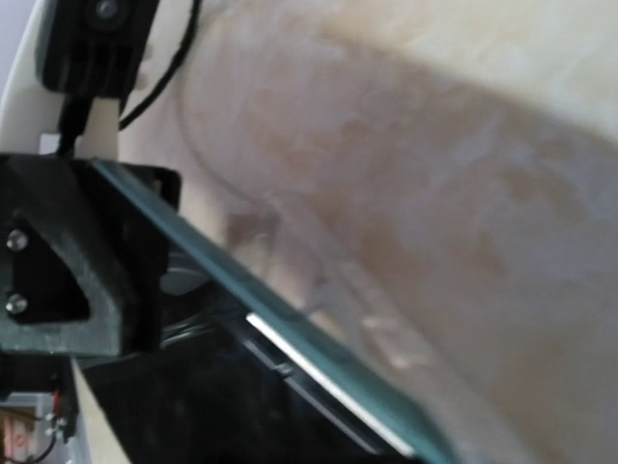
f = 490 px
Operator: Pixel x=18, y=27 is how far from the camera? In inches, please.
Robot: 22.1
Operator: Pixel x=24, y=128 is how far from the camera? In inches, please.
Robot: 6.6
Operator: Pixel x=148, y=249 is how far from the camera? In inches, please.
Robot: 4.4
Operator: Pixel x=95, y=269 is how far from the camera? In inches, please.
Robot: 4.6
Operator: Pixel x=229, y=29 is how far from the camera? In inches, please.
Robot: 10.3
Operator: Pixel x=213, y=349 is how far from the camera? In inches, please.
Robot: 3.5
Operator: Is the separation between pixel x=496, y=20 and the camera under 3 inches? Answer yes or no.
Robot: no
